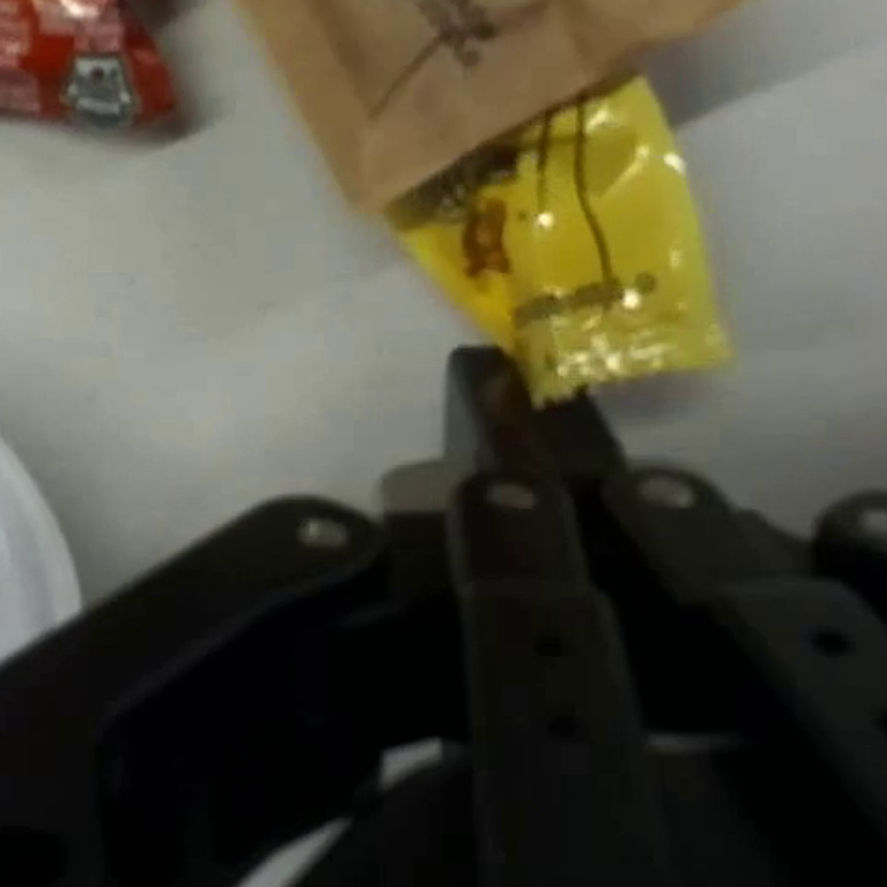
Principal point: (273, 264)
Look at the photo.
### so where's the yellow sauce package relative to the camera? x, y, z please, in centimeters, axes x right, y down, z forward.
(3.1, -0.4, 15.1)

